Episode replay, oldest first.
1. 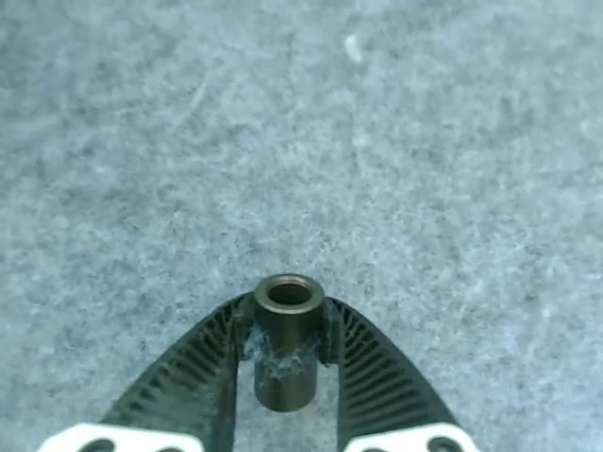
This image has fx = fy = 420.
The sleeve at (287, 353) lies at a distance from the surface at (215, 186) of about 0.065 m.
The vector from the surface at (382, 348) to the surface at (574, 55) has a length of 0.112 m.
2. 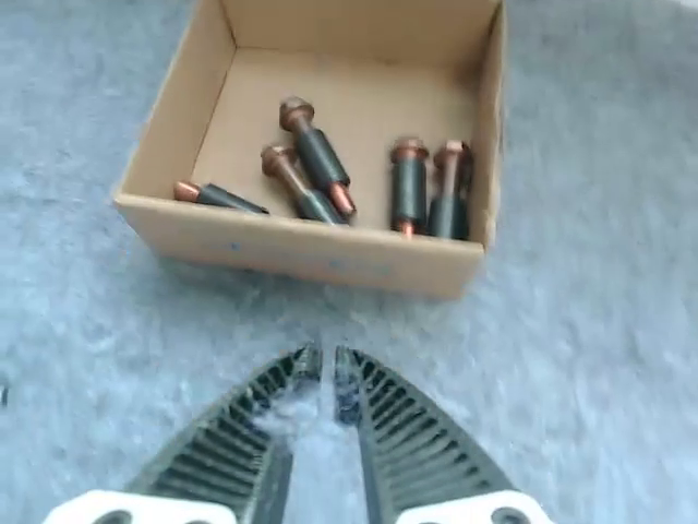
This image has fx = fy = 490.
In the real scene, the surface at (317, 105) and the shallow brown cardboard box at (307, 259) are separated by 0.105 m, point to point.
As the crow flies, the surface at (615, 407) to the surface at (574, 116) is 0.158 m.
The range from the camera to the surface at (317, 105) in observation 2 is 0.278 m.
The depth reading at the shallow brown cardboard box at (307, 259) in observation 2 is 0.220 m.
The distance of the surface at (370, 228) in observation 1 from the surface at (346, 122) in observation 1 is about 0.036 m.
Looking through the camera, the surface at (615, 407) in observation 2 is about 0.215 m away.
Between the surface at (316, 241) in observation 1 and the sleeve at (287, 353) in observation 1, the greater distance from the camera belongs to the surface at (316, 241) in observation 1.
